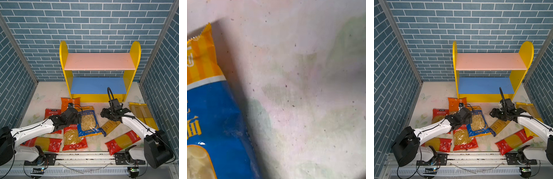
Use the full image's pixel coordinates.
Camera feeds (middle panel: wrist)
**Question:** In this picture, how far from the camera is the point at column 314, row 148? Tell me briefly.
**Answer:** 170 mm or so.

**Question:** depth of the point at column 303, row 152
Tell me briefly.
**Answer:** About 175 mm from the camera.

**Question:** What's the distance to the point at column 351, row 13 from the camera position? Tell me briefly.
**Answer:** 155 mm or so.

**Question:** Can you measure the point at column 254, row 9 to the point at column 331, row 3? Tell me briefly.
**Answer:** Roughly 76 mm.

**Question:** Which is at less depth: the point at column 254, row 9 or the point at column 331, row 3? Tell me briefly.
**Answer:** The point at column 331, row 3, it seems.

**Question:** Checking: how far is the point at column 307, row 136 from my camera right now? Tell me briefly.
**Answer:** Somewhere near 173 mm.

